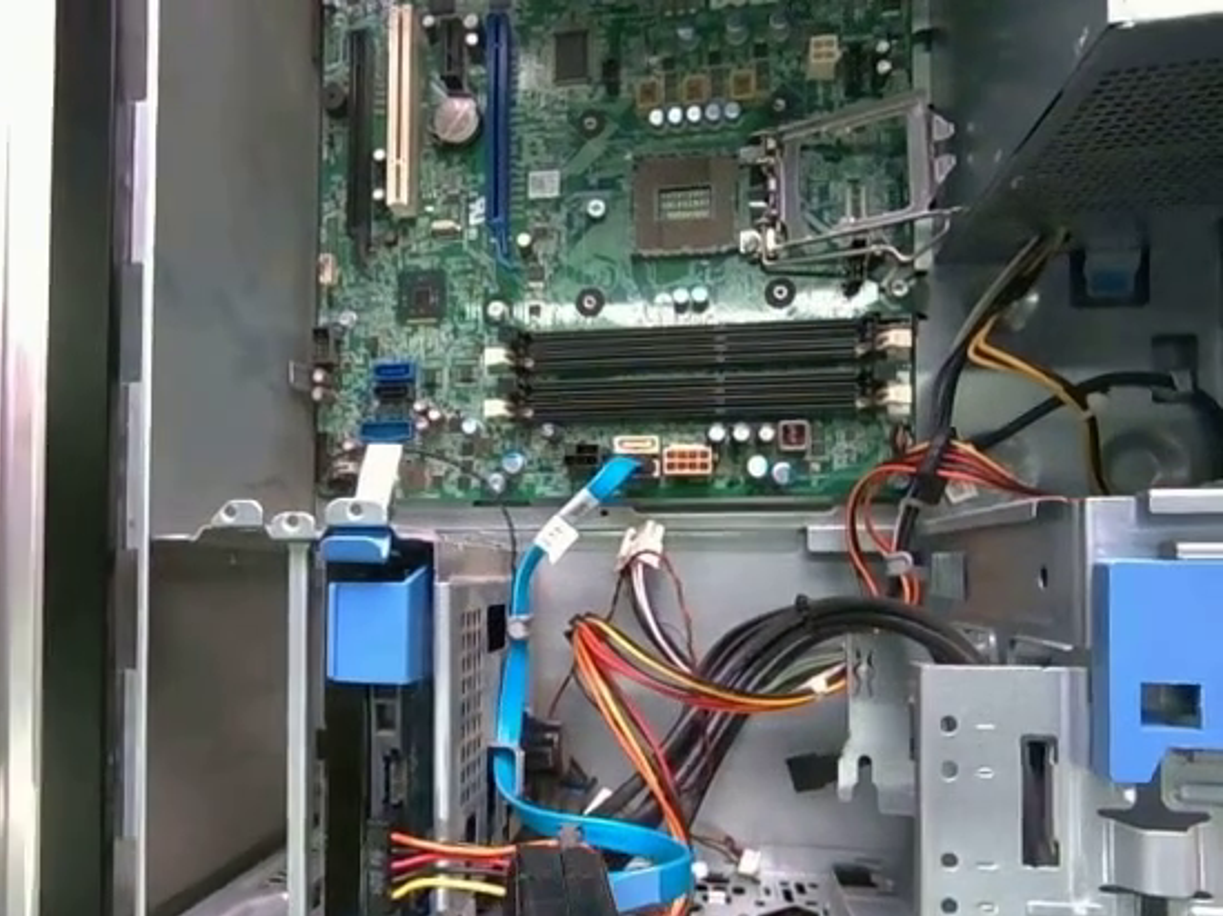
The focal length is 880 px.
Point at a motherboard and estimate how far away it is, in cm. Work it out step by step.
Position in the image: (617, 232)
Edges: (321, 251), (910, 251)
Apparent span = 910 − 321 = 589 px
Actual span ≈ 24.0 cm
Depth = focal length × actual span / apparent span = 880 × 24.0 / 589 = 35.9 cm
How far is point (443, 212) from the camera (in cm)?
37.3
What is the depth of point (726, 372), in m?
0.344
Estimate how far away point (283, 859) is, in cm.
31.1
